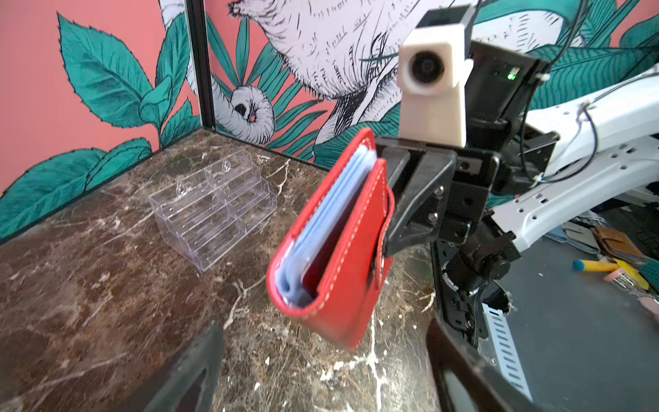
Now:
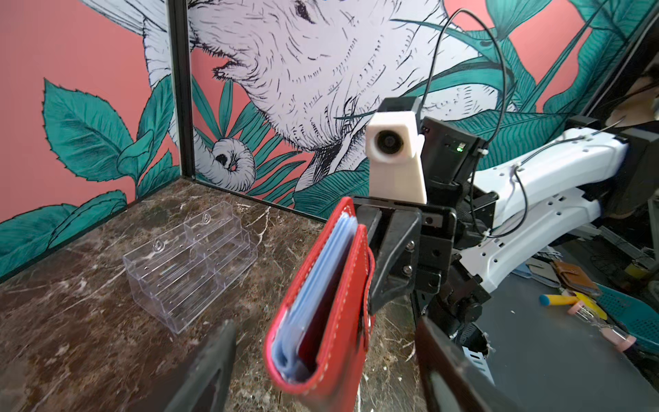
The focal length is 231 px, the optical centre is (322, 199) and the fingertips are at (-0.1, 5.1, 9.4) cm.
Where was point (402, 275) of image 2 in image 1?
[426, 222]
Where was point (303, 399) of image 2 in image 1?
[308, 325]
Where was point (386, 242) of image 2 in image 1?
[411, 186]
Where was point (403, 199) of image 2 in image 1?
[437, 140]
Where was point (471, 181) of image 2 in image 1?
[522, 120]
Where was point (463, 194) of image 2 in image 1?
[512, 134]
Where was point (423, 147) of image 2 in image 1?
[469, 75]
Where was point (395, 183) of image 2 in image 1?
[429, 121]
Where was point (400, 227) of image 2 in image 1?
[429, 171]
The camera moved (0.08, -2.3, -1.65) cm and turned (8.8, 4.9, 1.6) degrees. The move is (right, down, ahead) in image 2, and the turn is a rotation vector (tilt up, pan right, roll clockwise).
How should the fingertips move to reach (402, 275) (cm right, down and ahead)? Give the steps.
Match in image 1: (426, 222)
Lens distortion: small, but non-square pixels can throw off triangulation
Depth: about 18.5 cm
Right of the camera: about 6.4 cm
Down from the camera: about 5.7 cm
Offset = (right, down, depth) - fingertips = (6.4, 5.7, 18.5) - (-0.1, 5.1, 9.4) = (6.5, 0.6, 9.1) cm
Between the fingers? no
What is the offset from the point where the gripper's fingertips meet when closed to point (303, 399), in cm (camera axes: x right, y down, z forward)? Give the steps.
Match in image 1: (308, 325)
Lens distortion: small, but non-square pixels can throw off triangulation
Depth: about 7.5 cm
Right of the camera: about -0.6 cm
Down from the camera: about 6.1 cm
Offset = (right, down, depth) - fingertips = (-0.6, 6.1, 7.5) - (-0.1, 5.1, 9.4) = (-0.5, 1.0, -1.9) cm
Between the fingers? yes
